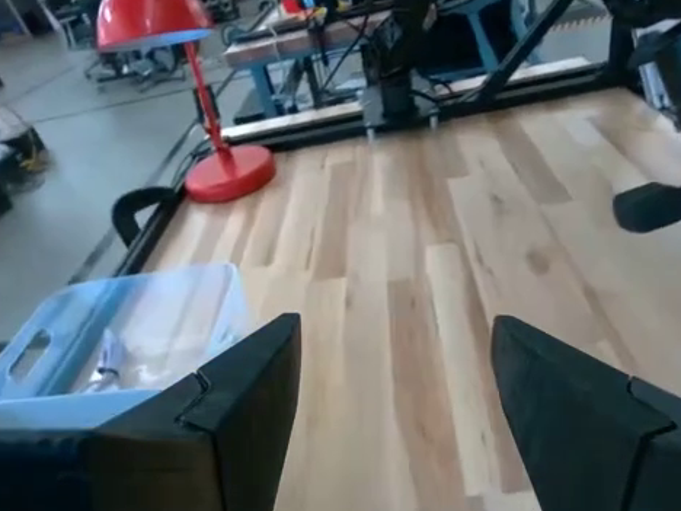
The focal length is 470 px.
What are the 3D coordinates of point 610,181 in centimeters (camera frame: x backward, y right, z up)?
(-55.6, 32.8, 9.0)

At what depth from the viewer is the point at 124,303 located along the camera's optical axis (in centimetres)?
48.1

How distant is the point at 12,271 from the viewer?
272.9 centimetres

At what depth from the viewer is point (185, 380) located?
73mm

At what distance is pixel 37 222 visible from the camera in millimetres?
3243

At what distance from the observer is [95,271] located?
252.3 centimetres

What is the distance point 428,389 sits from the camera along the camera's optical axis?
1.240 ft

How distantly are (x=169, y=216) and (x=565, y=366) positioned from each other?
0.729 meters

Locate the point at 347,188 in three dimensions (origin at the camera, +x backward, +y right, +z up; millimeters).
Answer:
(-691, 10, 97)

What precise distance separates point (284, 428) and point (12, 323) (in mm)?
2697

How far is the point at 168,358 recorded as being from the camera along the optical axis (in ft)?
1.572

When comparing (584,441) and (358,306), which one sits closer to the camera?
(584,441)

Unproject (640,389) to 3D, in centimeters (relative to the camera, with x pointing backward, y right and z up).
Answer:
(-6.8, 4.5, -2.0)

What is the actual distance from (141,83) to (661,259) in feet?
19.561

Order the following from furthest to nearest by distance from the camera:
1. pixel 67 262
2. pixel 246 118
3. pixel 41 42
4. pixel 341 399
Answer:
pixel 41 42
pixel 67 262
pixel 246 118
pixel 341 399

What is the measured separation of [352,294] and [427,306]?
0.081m

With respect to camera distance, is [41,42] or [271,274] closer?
[271,274]

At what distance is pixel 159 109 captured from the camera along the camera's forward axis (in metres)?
4.755

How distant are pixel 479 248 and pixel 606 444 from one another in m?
0.461

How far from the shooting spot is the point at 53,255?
9.147 feet

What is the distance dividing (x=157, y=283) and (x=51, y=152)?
470.9 cm

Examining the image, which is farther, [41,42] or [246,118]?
[41,42]

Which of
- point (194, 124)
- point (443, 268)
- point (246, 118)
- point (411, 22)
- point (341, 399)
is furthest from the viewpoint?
point (194, 124)
